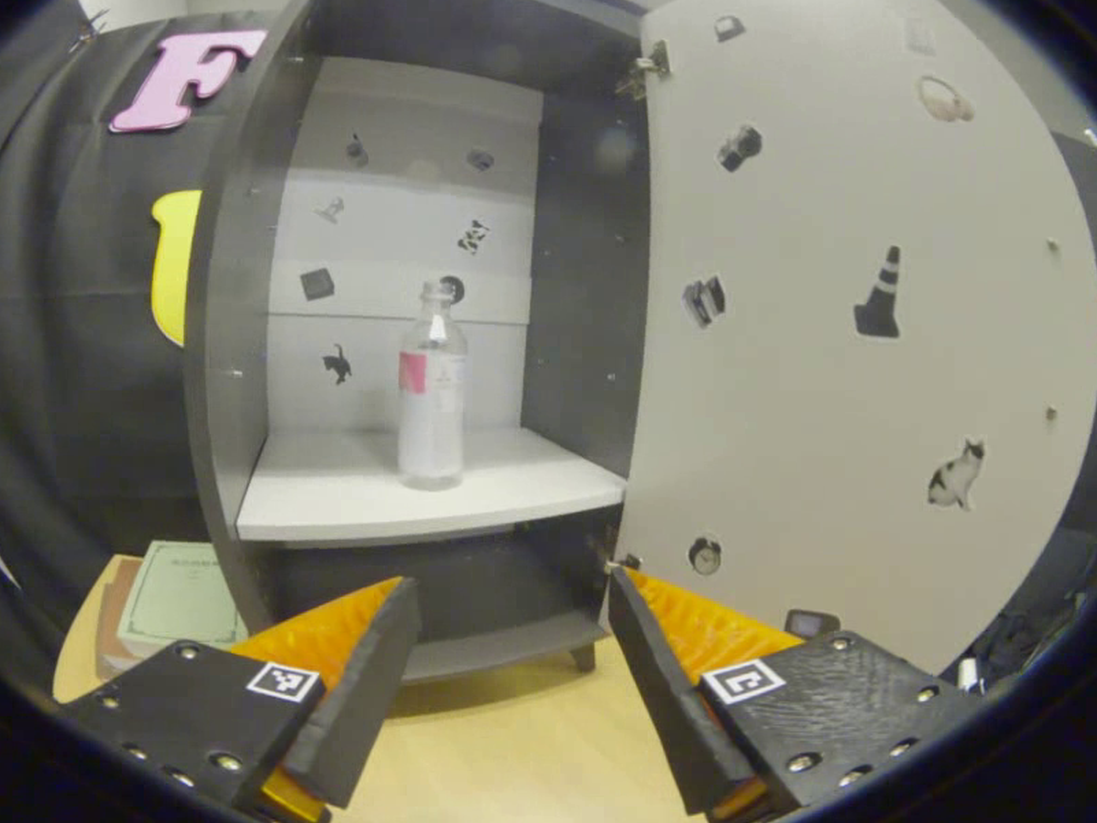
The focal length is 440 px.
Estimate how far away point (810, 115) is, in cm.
22.0
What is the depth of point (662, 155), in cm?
37.7
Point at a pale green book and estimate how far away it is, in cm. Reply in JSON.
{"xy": [203, 608], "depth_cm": 36.7}
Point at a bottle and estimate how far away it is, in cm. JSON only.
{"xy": [434, 345], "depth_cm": 38.7}
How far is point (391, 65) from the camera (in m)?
0.527
